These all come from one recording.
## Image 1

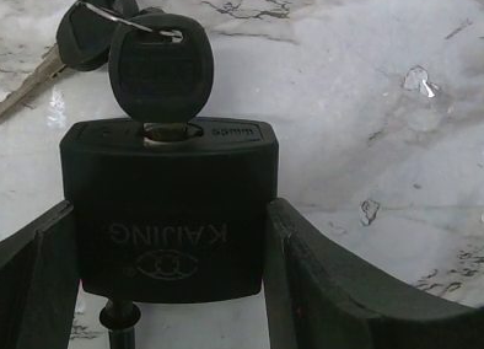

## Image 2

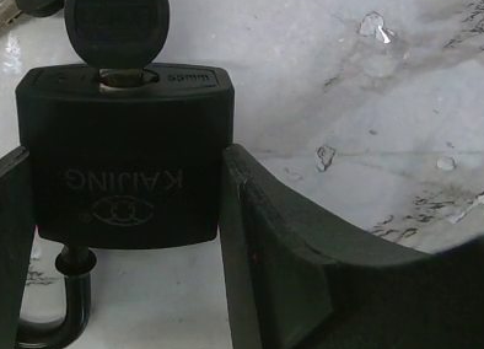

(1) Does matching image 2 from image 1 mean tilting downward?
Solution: yes
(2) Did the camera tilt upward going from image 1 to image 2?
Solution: no
